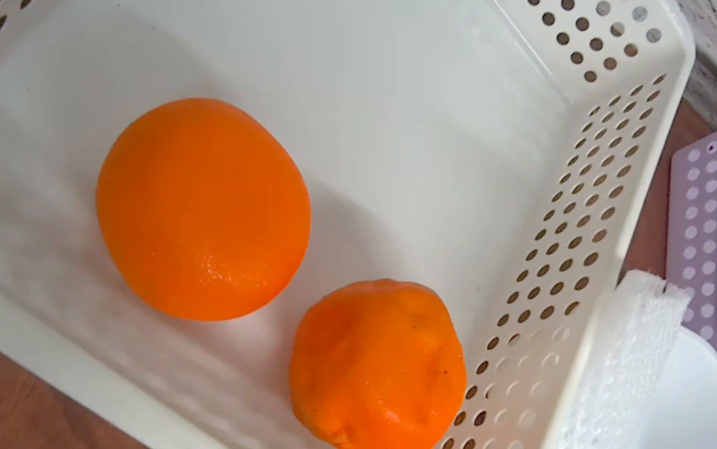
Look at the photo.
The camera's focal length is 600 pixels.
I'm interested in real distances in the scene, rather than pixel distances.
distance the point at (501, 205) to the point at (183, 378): 0.208 metres
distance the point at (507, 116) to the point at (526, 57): 0.048 metres
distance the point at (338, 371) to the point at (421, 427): 0.040 metres
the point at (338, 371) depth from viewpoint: 0.229 metres
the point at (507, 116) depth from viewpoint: 0.386 metres
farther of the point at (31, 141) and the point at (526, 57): The point at (526, 57)
